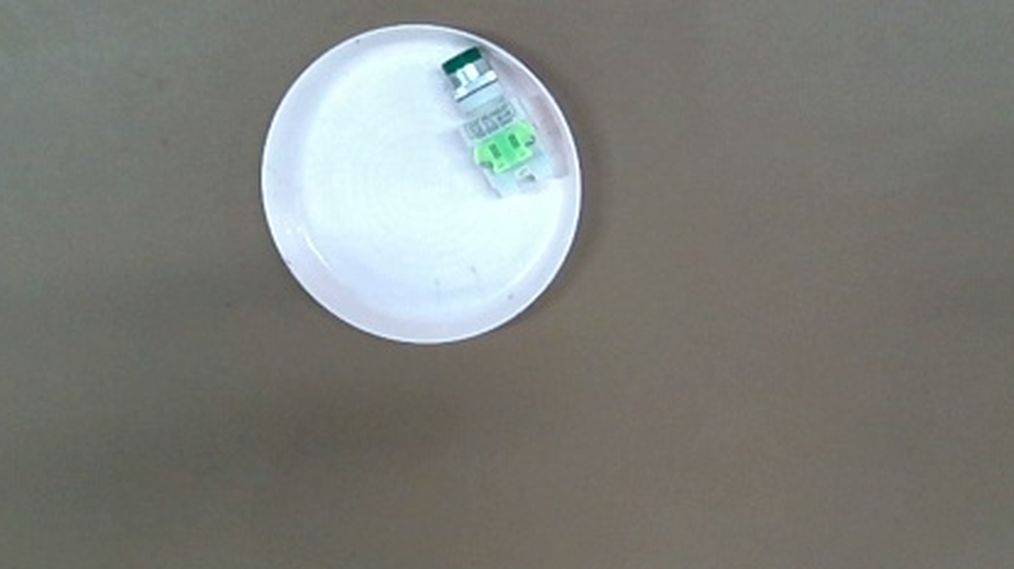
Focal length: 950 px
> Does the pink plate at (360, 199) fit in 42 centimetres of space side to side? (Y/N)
Y.
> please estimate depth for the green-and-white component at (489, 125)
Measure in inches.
About 20.7 inches.
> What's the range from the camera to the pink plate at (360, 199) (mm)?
About 561 millimetres from the camera.
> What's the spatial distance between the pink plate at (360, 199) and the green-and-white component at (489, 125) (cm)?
I get 9.5 centimetres.
